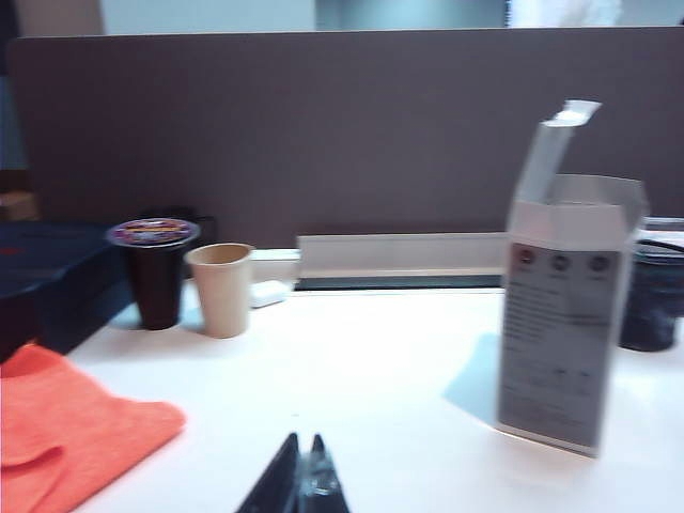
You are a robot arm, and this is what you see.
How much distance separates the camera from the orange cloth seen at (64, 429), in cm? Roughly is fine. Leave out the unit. 39
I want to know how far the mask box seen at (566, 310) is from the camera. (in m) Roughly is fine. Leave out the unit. 0.34
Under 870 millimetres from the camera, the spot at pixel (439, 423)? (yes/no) yes
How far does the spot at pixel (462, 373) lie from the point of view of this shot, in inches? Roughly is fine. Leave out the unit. 19
